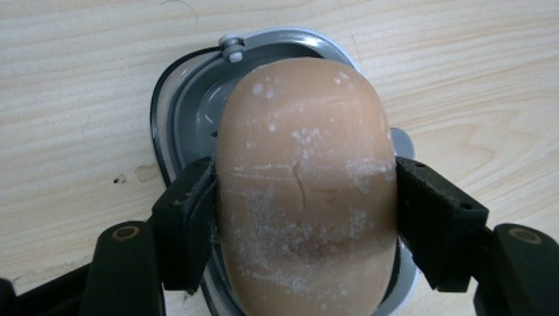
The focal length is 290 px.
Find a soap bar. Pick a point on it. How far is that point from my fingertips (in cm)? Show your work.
Where the fingertips would meet: pixel (304, 177), depth ≈ 11.4 cm
Soap bar: pixel (305, 165), depth ≈ 7.8 cm
Forward = object depth − fingertip depth = 7.8 − 11.4 = -3.6 cm
Right of the fingertips ≈ -0.3 cm
Down from the fingertips ≈ -0.6 cm
Straight-line distance = √(forward² + right² + down²) = √((-3.6)² + (-0.3)² + (-0.6)²) = 3.7 cm
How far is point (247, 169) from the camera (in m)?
0.080
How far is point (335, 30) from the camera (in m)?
0.176
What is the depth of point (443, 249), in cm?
7.1
